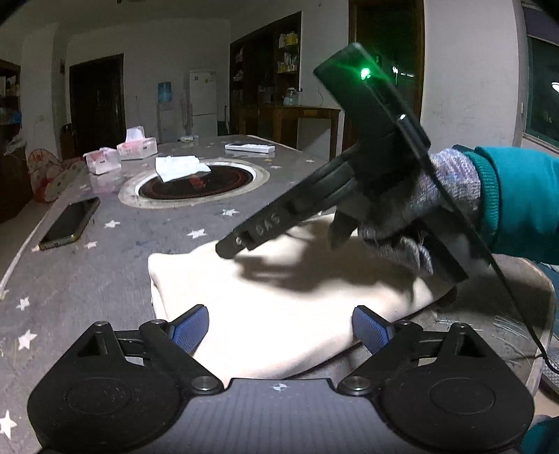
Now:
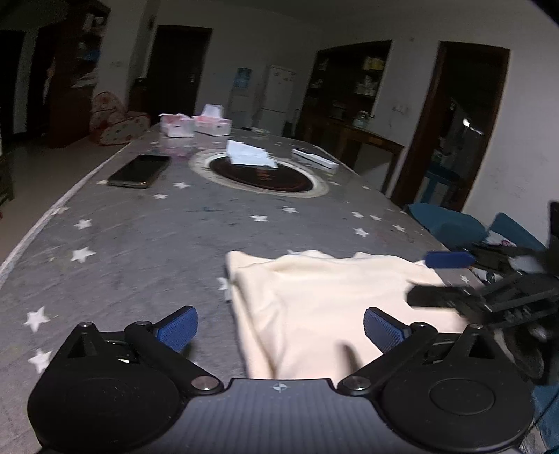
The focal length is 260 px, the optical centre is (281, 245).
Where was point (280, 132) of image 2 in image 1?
[215, 133]
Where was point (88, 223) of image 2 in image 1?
[27, 301]
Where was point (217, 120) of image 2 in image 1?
[141, 142]
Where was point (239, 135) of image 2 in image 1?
[168, 149]
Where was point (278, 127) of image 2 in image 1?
[212, 129]
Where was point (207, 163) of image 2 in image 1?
[137, 190]
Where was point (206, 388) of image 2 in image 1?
on the gripper
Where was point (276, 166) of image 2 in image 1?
[210, 169]
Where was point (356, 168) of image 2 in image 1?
[298, 145]
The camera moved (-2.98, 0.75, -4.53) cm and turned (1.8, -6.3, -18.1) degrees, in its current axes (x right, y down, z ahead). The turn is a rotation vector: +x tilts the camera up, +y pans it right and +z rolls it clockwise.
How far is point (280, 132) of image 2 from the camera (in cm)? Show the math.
Match in image 1: (215, 133)
Lens distortion: too large to triangulate
Depth: about 452.6 cm
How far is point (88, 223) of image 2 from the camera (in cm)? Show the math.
Match in image 1: (27, 301)
Lens distortion: too large to triangulate
Depth: about 24.9 cm
